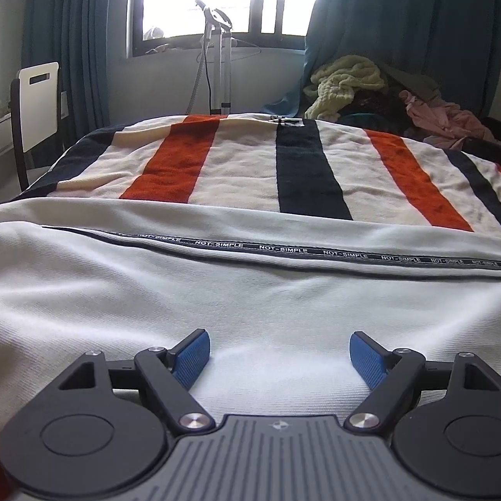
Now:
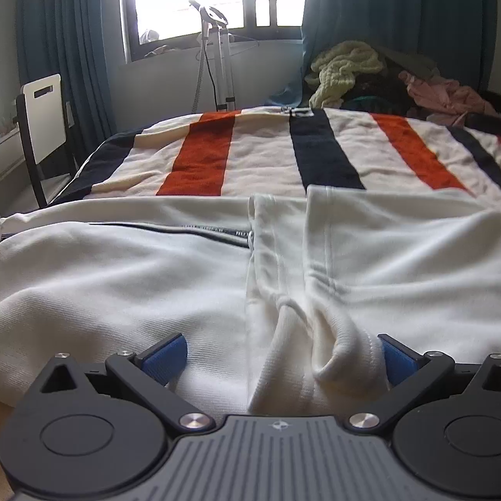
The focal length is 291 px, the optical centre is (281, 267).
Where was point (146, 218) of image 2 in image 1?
[100, 224]
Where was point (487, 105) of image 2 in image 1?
[486, 131]
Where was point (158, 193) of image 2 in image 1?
[121, 196]
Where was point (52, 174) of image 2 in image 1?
[42, 164]
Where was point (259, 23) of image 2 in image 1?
[263, 30]
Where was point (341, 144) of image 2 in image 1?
[328, 159]
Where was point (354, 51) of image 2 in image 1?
[356, 66]
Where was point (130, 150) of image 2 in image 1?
[107, 148]
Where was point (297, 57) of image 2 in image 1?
[298, 68]
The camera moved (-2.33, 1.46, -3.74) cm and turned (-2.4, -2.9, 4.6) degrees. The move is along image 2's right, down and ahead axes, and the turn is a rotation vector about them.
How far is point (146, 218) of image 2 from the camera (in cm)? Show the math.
Same point in image 1: (100, 224)
Lens distortion: too large to triangulate
Estimated depth: about 29.6 cm
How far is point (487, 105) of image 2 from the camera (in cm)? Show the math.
Same point in image 1: (486, 131)
Lens distortion: too large to triangulate
Estimated depth: about 109.6 cm
